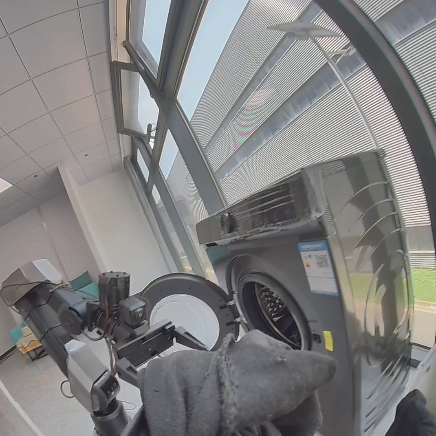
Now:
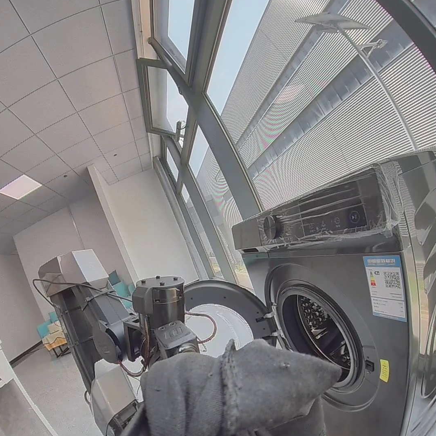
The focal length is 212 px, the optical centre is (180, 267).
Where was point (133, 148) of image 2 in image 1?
[104, 149]
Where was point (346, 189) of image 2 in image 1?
[281, 189]
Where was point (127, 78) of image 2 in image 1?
[100, 80]
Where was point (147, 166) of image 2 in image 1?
[118, 166]
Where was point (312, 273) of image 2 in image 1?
[261, 261]
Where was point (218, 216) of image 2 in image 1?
[188, 216]
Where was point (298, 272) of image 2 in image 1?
[252, 261]
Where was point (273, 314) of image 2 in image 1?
[235, 302]
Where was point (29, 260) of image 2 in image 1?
[0, 262]
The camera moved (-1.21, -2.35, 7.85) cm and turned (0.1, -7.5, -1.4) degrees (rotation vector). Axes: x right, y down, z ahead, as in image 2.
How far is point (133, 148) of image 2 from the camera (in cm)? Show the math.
Match in image 1: (104, 149)
Lens distortion: too large to triangulate
Depth by eye ≈ 360.7 cm
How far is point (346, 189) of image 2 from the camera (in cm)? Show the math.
Match in image 1: (281, 189)
Lens distortion: too large to triangulate
Depth by eye ≈ 26.7 cm
